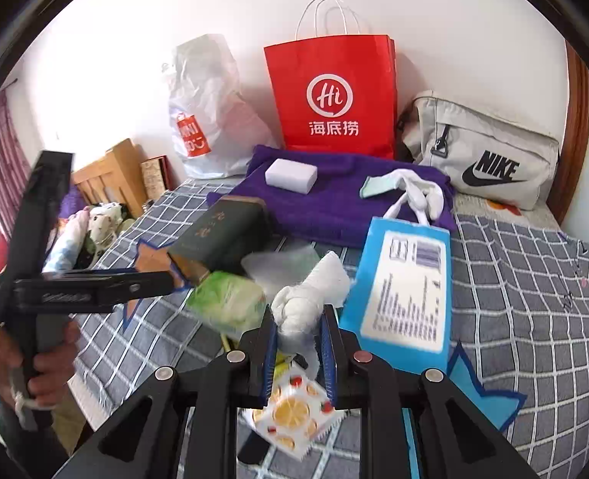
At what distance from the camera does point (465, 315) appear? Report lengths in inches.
I'd estimate 7.5 in.

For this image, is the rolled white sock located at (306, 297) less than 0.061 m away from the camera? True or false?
False

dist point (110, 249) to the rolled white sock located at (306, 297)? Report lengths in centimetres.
That's roughly 46.9 cm.

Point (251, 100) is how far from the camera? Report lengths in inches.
It's roughly 20.8 in from the lens.

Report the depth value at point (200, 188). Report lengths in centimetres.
49.6 cm or so.

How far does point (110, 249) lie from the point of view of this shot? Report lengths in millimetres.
About 379 mm.

